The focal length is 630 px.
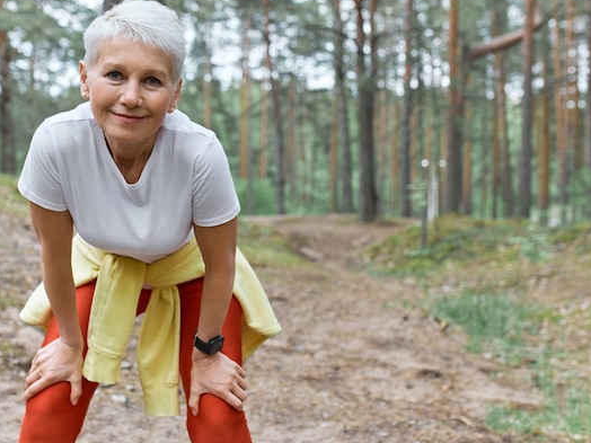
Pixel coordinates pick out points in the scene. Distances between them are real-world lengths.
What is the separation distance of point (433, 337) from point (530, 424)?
2118 millimetres

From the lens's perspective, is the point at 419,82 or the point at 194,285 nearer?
the point at 194,285

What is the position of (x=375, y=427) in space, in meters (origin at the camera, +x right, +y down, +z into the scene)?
(0.43, 1.13, 3.45)

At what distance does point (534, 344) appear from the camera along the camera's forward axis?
17.2 feet

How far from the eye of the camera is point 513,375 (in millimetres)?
4471

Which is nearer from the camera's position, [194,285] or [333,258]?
[194,285]

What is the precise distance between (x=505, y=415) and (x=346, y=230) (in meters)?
11.6

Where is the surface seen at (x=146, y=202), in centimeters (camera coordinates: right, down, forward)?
(-43, -5, 178)

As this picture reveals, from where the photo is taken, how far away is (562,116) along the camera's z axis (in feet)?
68.4

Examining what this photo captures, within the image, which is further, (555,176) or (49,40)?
(555,176)

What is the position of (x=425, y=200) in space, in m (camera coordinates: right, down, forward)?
(2.15, -0.35, 10.43)

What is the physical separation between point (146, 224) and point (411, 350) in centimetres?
371

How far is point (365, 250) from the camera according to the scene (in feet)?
40.9

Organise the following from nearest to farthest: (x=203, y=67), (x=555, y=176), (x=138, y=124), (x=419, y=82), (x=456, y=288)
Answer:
(x=138, y=124)
(x=456, y=288)
(x=419, y=82)
(x=203, y=67)
(x=555, y=176)

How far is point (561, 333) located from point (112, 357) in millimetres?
4510

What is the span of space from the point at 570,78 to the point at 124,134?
20452 mm

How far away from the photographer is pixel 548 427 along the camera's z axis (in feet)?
10.8

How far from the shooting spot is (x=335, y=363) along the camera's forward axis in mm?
4727

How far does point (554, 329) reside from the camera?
559 centimetres

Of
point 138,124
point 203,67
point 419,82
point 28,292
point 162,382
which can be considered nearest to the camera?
point 138,124

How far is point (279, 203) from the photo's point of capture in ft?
73.5

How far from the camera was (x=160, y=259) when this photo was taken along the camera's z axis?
201 cm

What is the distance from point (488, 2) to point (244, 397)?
62.3 feet
